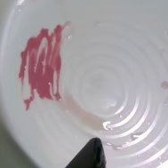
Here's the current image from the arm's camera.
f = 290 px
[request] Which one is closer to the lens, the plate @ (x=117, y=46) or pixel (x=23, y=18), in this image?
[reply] plate @ (x=117, y=46)
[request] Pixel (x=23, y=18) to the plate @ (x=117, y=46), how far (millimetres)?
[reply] 68
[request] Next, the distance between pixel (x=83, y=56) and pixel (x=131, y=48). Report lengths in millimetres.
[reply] 33
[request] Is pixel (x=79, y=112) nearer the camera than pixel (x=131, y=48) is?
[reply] no
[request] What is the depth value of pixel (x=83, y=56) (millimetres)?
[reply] 182
